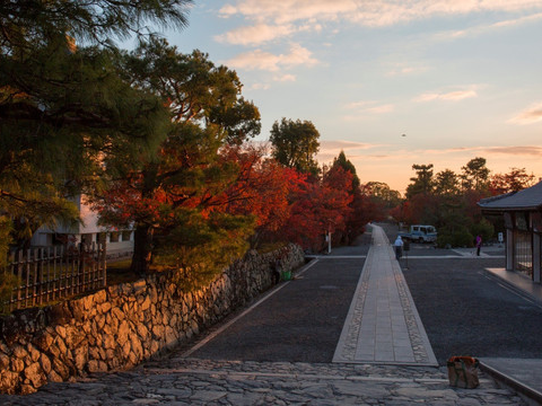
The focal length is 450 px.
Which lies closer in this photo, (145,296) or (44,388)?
(44,388)

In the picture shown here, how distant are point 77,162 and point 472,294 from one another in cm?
1614

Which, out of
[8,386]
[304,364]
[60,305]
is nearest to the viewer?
[8,386]

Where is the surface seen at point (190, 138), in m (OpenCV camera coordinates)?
(-1.85, -1.49, 10.45)

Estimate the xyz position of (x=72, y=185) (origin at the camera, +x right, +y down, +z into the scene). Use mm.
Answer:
(-2735, -242, 6374)

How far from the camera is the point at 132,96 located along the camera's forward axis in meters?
5.06

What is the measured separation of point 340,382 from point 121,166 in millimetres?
4754

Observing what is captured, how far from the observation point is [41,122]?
457cm

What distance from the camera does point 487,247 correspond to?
1599 inches

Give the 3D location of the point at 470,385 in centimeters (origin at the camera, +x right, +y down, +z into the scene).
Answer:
(316, 290, 694)

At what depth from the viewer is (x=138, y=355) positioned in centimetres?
1021

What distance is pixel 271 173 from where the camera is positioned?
58.1 ft

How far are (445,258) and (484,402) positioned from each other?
26.9 meters

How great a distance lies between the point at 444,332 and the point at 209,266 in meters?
6.50

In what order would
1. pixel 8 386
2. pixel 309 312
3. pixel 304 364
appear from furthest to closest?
pixel 309 312, pixel 304 364, pixel 8 386

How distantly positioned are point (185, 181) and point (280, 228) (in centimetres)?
1704

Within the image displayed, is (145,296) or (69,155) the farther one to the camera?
(145,296)

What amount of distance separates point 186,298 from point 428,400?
852 cm

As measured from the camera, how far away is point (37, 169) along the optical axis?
4802 millimetres

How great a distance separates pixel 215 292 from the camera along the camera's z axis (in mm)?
15355

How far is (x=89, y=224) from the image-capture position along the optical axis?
2139cm

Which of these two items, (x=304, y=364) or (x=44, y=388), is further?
(x=304, y=364)

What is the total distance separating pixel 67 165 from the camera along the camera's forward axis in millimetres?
4956
